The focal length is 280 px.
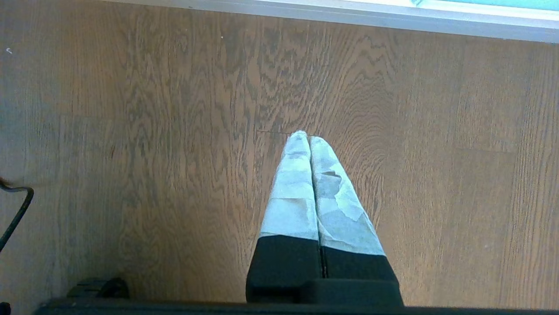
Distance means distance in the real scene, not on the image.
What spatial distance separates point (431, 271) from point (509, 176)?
0.264 meters

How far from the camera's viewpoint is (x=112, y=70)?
555 millimetres

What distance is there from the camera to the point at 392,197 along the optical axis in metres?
0.592

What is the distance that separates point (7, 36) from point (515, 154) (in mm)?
1064

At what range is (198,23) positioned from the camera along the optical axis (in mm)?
549

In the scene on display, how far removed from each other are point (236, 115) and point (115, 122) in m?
0.247

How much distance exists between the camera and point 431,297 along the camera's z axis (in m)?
0.614

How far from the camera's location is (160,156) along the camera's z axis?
0.572 m

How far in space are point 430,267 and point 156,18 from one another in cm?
77.2

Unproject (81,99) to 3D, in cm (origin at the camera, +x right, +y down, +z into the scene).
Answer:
(-40.2, -12.2, 55.8)

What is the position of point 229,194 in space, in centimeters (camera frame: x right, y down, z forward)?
(-10.8, 7.2, 58.2)

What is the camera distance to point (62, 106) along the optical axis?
559 millimetres

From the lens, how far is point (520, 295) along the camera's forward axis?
2.036 feet

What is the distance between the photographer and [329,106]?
0.569 meters

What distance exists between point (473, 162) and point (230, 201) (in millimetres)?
519

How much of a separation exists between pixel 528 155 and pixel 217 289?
0.726 metres

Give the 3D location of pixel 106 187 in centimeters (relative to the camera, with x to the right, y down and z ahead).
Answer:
(-36.1, 5.7, 57.5)

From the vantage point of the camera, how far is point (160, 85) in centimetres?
55.9
